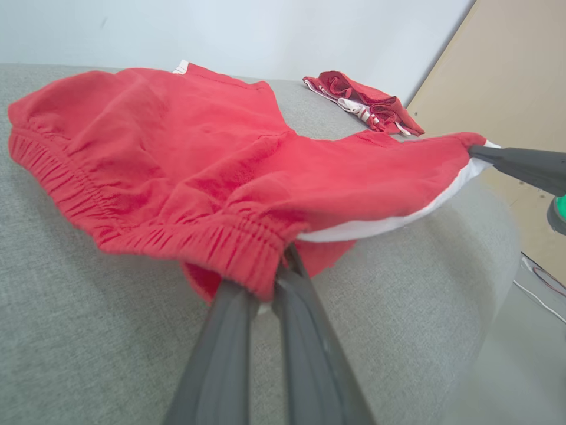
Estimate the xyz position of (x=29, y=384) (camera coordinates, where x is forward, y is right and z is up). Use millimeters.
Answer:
(94, -98, -67)

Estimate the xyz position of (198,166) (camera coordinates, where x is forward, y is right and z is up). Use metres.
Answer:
(0.207, -0.062, 0.035)

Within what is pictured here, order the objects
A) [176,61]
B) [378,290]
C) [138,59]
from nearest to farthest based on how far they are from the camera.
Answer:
[378,290]
[138,59]
[176,61]

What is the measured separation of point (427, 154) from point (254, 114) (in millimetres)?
179

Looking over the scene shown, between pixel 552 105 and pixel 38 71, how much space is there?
1.32 metres

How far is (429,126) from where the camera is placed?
119.6cm

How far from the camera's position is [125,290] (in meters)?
0.13

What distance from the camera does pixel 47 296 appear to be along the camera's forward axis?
0.12 m

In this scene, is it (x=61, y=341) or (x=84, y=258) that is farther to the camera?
(x=84, y=258)

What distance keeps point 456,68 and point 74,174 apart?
4.288ft

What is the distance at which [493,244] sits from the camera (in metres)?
0.37

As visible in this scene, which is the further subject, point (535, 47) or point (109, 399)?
point (535, 47)

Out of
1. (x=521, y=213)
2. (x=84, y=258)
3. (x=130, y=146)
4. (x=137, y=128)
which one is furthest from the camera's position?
(x=521, y=213)

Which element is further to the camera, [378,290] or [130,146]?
[378,290]

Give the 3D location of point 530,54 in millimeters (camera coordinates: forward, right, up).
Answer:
(957, 793, 508)

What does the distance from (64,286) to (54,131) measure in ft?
0.31

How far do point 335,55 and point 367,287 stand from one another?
821 millimetres

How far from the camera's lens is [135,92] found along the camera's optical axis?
21.6cm

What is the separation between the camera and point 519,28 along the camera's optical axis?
0.96 metres

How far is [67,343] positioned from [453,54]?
1.36 metres

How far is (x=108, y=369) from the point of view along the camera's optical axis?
110mm

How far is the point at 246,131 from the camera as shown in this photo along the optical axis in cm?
27.2

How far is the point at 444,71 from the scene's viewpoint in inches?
43.94
